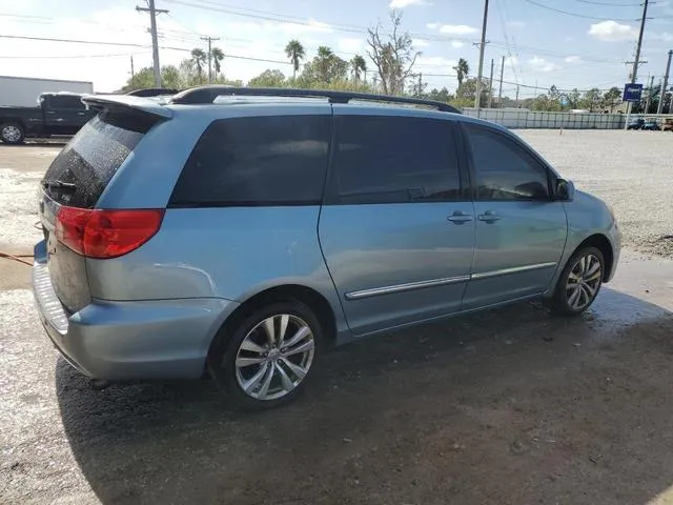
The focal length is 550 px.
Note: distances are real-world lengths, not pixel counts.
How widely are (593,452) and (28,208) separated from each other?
8744 mm

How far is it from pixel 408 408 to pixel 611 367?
1.74m

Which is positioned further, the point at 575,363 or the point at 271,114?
the point at 575,363

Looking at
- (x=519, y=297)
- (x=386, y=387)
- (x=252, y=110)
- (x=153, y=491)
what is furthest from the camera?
(x=519, y=297)

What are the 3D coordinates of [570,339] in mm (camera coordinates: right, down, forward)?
(1943, 721, 4598)

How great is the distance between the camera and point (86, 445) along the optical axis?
2.92 m

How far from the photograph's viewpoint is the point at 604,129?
2795 inches

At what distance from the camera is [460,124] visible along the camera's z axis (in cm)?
401

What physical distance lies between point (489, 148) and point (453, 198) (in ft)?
1.94

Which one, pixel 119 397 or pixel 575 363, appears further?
pixel 575 363

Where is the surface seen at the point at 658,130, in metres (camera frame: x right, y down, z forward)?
(39.44, -14.86, 67.75)

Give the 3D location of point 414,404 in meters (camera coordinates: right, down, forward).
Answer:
(0.49, 0.95, 3.46)

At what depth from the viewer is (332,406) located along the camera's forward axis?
11.2 feet

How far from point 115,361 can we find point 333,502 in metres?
1.27

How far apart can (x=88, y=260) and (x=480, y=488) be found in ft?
7.28

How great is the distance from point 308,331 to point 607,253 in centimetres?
331

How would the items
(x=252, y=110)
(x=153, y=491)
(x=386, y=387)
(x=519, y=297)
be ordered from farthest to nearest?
(x=519, y=297), (x=386, y=387), (x=252, y=110), (x=153, y=491)

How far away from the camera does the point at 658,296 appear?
19.1 feet

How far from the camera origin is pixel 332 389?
361cm

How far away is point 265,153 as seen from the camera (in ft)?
10.2

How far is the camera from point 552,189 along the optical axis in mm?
4566

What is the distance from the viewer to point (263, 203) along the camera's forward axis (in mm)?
3061
